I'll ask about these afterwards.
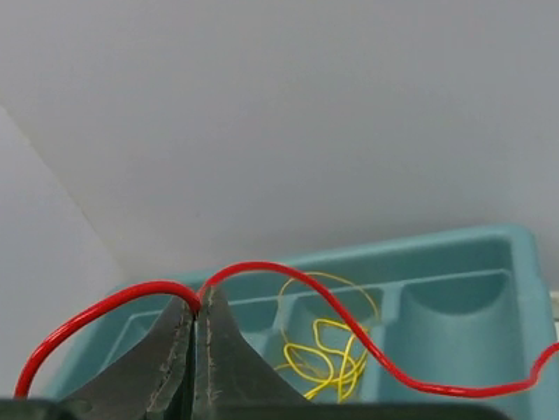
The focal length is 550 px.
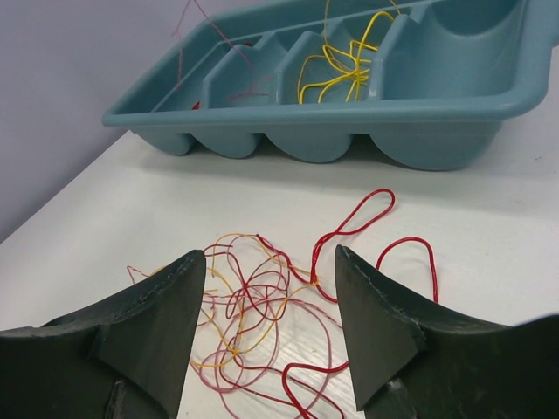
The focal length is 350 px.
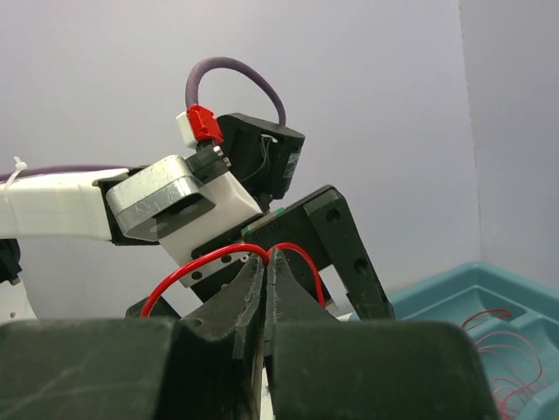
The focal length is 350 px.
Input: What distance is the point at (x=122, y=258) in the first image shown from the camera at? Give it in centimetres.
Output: Somewhere near 87.1 cm.
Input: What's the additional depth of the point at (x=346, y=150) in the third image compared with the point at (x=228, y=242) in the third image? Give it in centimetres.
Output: Around 46.7 cm deeper.
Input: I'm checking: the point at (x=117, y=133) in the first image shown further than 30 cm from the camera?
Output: Yes
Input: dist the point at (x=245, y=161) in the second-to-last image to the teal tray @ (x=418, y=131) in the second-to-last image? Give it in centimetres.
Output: That's roughly 22.8 cm.
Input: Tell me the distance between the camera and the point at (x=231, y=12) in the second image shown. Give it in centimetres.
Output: 57.8 cm, roughly.
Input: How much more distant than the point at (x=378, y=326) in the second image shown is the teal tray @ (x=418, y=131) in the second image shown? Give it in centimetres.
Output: Roughly 18.6 cm farther from the camera.
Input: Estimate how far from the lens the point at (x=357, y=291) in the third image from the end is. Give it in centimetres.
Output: I'd say 60.1 cm.
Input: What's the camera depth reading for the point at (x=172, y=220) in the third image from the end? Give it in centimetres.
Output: Depth: 75.2 cm.
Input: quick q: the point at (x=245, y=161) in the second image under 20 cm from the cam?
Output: No
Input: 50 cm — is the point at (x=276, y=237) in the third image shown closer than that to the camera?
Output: Yes
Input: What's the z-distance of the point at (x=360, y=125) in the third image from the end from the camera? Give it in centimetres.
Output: Its depth is about 53.9 cm.
